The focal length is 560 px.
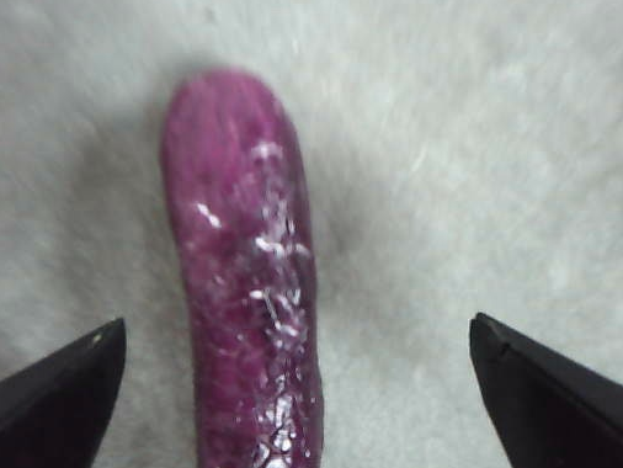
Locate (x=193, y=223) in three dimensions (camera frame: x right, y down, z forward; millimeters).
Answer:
(-29, -3, 139)

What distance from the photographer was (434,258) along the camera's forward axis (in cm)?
18.4

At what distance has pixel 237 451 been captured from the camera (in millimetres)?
136

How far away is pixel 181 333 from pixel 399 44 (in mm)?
120

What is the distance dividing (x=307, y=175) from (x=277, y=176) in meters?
0.04

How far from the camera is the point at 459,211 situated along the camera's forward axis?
186 millimetres

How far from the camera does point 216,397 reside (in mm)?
138

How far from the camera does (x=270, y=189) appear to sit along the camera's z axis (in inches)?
5.73

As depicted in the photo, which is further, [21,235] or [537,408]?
[21,235]

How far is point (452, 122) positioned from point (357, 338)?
7.9 centimetres

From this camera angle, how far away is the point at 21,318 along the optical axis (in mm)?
168

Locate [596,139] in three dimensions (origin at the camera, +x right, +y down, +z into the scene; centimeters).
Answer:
(9.8, -3.2, 19.4)

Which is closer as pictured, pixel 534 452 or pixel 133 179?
pixel 534 452

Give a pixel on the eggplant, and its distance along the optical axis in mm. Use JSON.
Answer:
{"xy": [254, 320], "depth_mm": 139}

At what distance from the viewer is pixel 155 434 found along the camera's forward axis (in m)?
0.17

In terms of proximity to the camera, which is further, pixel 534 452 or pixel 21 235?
pixel 21 235

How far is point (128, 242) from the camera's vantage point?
6.86 inches

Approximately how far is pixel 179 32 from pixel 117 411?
0.12 metres
